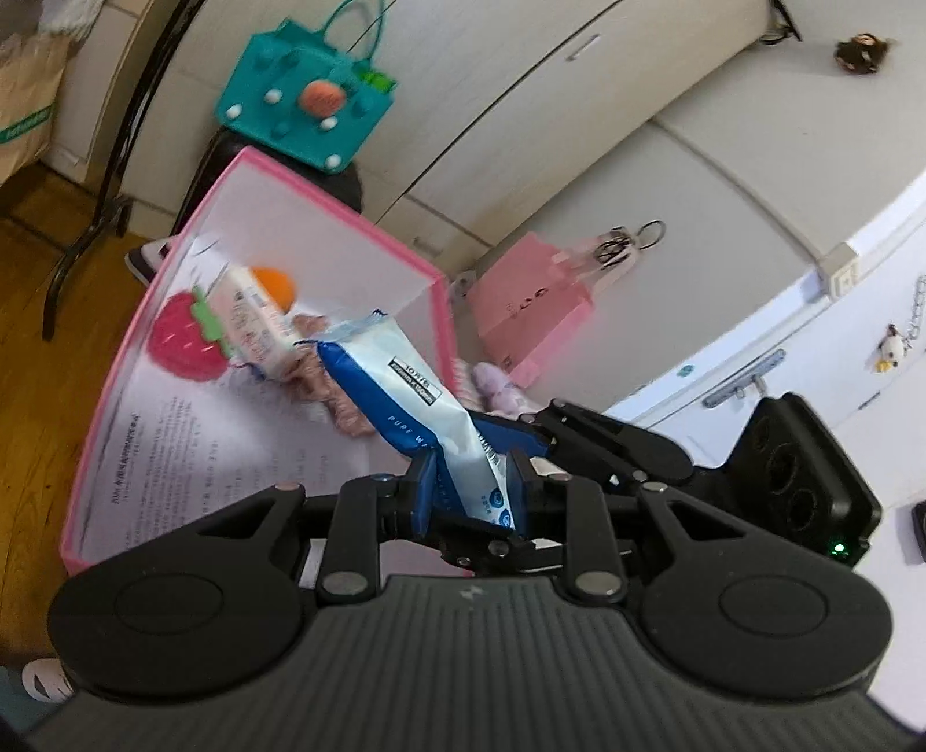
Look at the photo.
In the real world, how wide is the pink paper bag at pixel (528, 303)?
~28.4 centimetres
How far away from the viewer does the teal bag at pixel (258, 103) sit?
~60.7 centimetres
